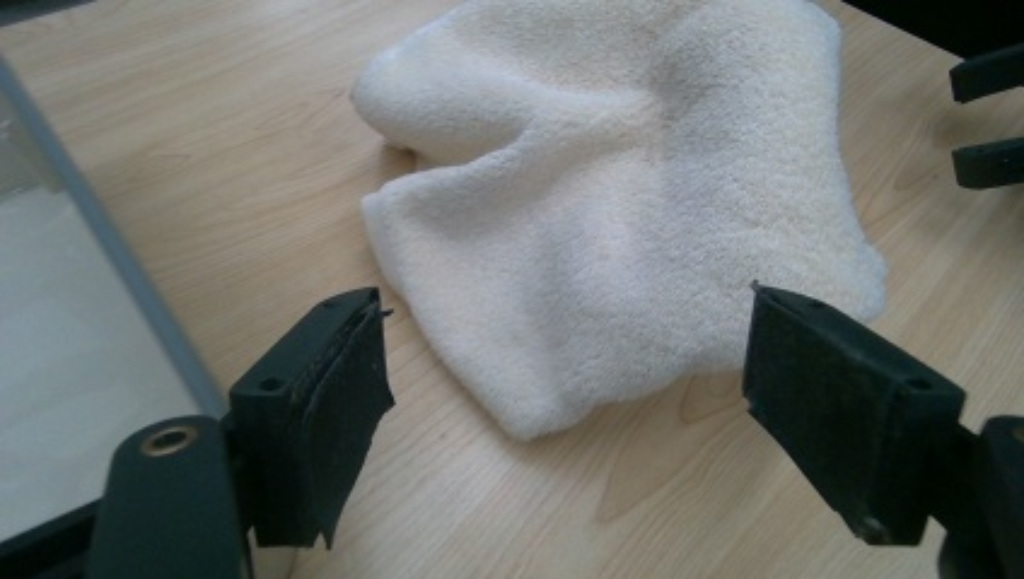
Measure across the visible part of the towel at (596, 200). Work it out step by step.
True size ≈ 19.0 cm
Edge pixels: (373, 244), (838, 154)
Size in the image = √((838 − 373)² + (244 − 154)²) = 474 px
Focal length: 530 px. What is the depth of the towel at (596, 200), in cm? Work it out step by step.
Distance = focal length × true size ÷ size in the image = 530 × 19.0 ÷ 474 = 21.2 cm
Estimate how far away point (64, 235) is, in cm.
25.7
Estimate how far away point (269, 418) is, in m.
0.07
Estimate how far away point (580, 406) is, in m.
0.20
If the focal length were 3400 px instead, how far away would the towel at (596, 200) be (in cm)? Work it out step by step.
Distance = focal length × true size ÷ size in the image = 3400 × 19.0 ÷ 474 = 136.3 cm
